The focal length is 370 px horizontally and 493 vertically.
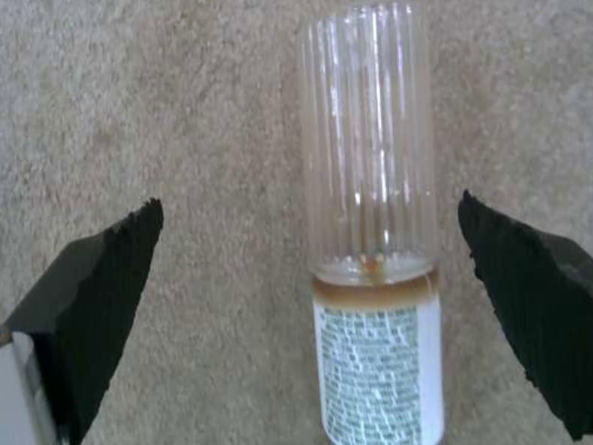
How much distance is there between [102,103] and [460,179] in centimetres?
19.2

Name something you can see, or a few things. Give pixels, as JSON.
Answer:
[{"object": "bottle", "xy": [372, 244]}]

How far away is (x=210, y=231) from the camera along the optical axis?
0.649 ft

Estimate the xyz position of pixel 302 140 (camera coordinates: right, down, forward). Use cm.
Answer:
(0.3, -3.1, 18.2)

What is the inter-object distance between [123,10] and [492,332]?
0.227 metres

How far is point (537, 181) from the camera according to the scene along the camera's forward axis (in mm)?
169

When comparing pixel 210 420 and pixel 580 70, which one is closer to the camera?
pixel 580 70

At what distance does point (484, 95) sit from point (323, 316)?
10.6 centimetres

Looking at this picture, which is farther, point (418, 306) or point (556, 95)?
point (556, 95)

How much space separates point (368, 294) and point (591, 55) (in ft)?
0.413

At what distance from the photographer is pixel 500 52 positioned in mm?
165

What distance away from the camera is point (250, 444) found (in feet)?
0.680

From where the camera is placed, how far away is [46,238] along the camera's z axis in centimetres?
21.6

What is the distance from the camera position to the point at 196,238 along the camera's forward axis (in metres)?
0.200

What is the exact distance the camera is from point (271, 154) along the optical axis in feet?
0.615

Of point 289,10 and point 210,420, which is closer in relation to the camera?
point 289,10

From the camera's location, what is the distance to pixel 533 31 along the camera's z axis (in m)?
0.162

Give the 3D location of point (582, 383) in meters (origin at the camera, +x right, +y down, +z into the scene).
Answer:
(0.060, 0.025, 0.079)
